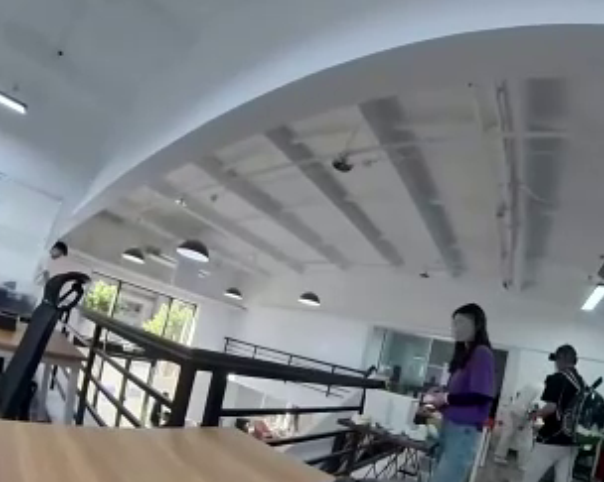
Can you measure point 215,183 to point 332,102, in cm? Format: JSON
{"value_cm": 418.4}
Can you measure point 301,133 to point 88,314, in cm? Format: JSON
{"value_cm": 320.6}
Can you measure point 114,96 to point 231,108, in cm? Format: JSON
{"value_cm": 341.0}
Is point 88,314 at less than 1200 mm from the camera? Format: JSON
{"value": false}
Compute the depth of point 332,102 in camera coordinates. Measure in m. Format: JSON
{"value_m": 1.354}
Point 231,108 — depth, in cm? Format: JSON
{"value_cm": 158.7}
